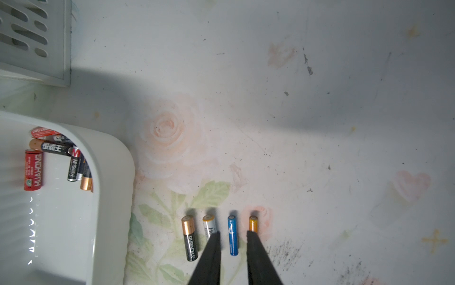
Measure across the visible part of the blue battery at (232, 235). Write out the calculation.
Actual span ~ 4.7 cm
Edge pixels: (231, 215), (234, 255)
Span in pixels = sqrt((234 - 231)**2 + (255 - 215)**2) = 40 px
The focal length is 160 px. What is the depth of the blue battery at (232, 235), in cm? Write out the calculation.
Distance = focal length * actual span / span in pixels = 160 * 4.7 / 40 = 18.8 cm
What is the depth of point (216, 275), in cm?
6.9
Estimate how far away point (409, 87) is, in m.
0.167
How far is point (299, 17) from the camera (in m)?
0.170
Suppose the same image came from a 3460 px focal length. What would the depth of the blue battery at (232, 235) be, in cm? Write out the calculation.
Distance = focal length * actual span / span in pixels = 3460 * 4.7 / 40 = 406.6 cm
